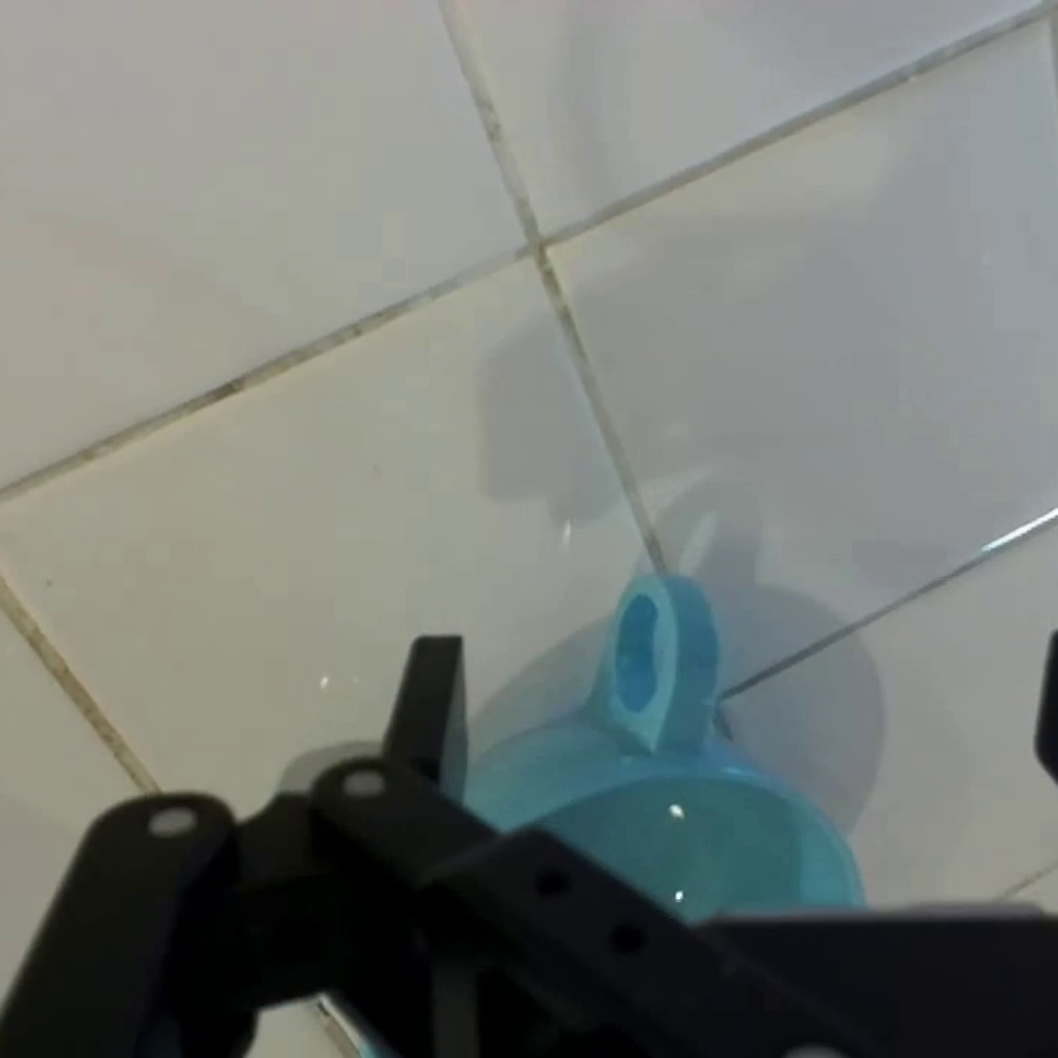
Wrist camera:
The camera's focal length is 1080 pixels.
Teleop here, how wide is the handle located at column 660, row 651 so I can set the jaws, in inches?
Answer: 1.0 in
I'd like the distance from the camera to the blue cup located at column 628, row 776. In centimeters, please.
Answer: 22.4 cm
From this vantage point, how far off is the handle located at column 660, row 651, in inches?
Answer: 9.0 in
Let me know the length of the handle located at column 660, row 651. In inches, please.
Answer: 1.5 in
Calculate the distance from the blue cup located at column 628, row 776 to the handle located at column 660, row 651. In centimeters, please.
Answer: 2.7 cm
